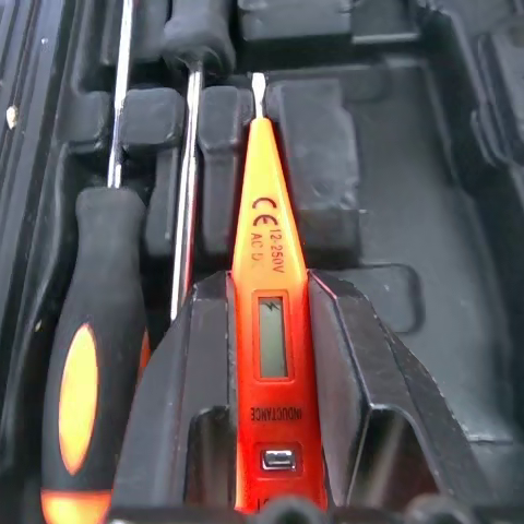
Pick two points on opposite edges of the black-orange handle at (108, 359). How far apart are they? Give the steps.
Physical size ≈ 2.1 cm
Endpoints: (52, 350), (139, 364)
Size in pixels = √((139 − 52)² + (364 − 350)²) = 88 px
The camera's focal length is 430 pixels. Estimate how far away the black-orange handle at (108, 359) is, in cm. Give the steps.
Depth = focal length × physical size / size in pixels = 430 × 2.1 / 88 = 10.3 cm
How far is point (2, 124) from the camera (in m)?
0.119
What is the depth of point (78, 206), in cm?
11.5
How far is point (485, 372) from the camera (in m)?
0.107
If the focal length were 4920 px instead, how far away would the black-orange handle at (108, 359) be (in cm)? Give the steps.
Depth = focal length × physical size / size in pixels = 4920 × 2.1 / 88 = 117.4 cm
